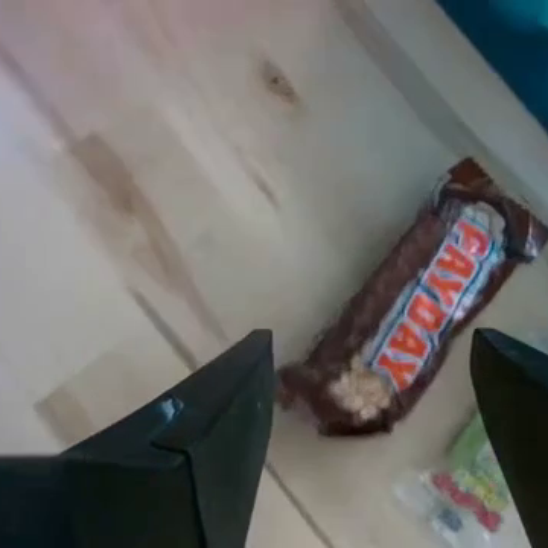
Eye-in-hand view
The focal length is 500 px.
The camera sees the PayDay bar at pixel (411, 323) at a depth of 14.8 cm.
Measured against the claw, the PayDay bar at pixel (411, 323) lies right.
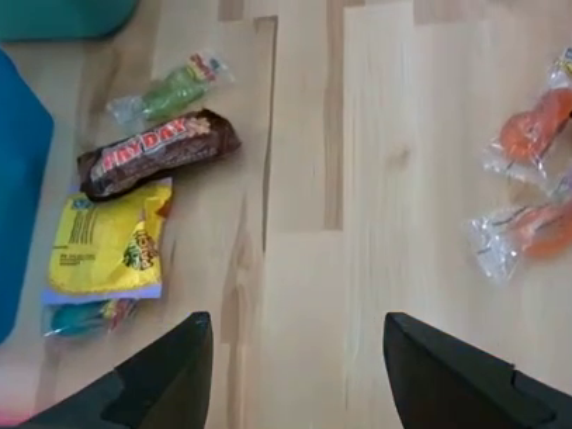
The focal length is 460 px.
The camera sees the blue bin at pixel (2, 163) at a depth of 26.5 cm.
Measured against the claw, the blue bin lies left.
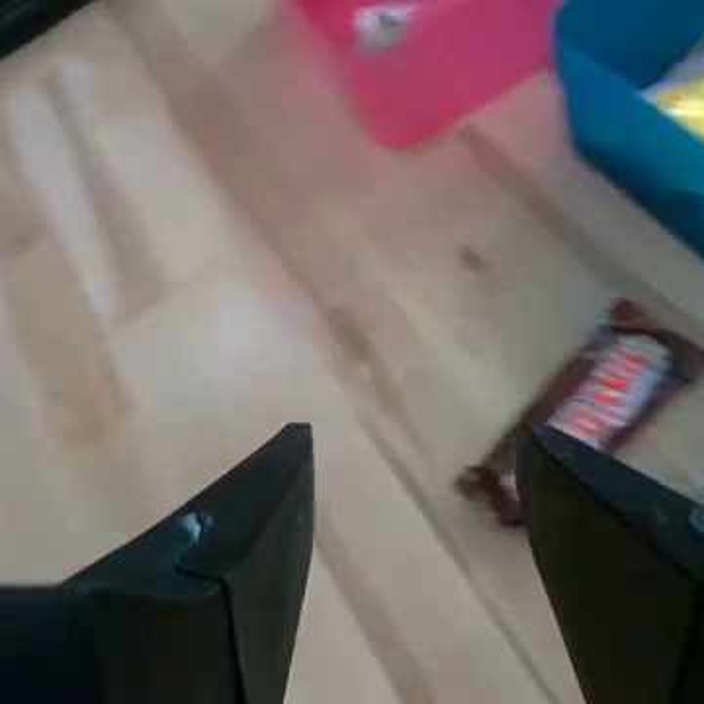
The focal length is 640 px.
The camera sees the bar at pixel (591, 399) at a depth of 22.9 cm.
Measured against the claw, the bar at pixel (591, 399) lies right.
